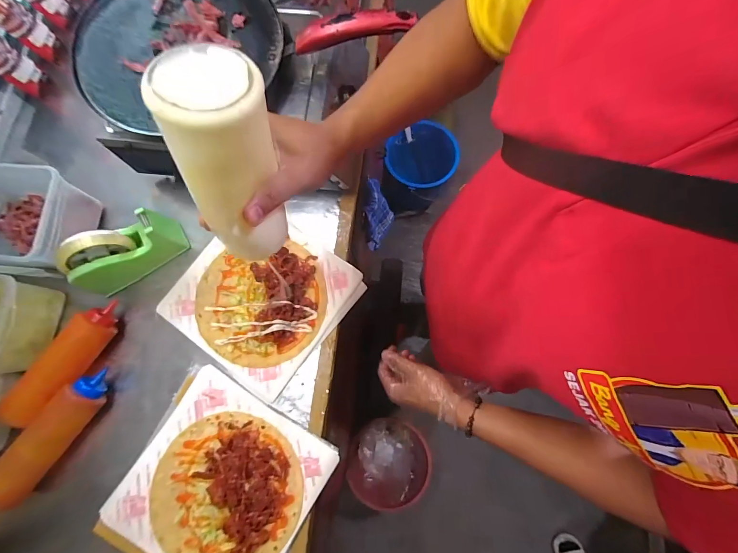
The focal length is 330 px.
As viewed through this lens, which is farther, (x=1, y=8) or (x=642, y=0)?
(x=1, y=8)

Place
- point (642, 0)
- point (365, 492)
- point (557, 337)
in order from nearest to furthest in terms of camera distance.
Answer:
point (642, 0) < point (557, 337) < point (365, 492)

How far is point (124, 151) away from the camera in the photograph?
1.684 ft

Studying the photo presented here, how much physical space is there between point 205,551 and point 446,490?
4.260 feet

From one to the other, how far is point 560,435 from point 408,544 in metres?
1.36

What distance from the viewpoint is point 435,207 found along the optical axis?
1.58 metres

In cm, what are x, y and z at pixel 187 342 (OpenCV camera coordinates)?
(-29.2, 10.6, 52.6)

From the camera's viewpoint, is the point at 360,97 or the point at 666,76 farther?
the point at 360,97

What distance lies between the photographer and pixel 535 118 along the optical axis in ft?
0.75

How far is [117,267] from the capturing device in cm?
51.5

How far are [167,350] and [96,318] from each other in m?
0.11

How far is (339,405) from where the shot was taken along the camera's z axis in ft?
4.18

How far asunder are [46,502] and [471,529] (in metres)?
1.52

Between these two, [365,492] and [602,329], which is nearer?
[602,329]

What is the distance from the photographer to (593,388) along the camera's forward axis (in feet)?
0.70

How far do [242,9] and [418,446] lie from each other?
1.34 metres

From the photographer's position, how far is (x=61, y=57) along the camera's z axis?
27.55 inches

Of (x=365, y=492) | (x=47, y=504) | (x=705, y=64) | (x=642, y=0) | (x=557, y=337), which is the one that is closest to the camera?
(x=705, y=64)

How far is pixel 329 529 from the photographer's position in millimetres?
1328

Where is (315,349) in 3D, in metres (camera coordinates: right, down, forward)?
(-0.086, 0.116, 0.521)

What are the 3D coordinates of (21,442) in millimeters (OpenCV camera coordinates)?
(-484, 231, 456)

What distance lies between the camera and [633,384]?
0.19m

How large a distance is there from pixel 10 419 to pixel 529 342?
2.233ft
